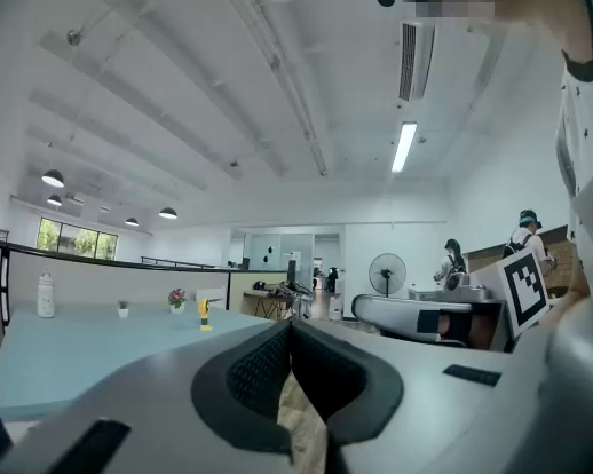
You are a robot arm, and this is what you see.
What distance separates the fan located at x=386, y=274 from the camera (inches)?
122 inches

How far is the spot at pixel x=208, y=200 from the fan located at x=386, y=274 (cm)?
546 centimeters

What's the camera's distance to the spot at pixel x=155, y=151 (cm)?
327 centimeters

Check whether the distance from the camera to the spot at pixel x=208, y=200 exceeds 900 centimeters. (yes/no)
No

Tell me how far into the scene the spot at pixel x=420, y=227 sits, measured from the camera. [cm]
329 centimeters

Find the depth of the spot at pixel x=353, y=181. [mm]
3981 millimeters

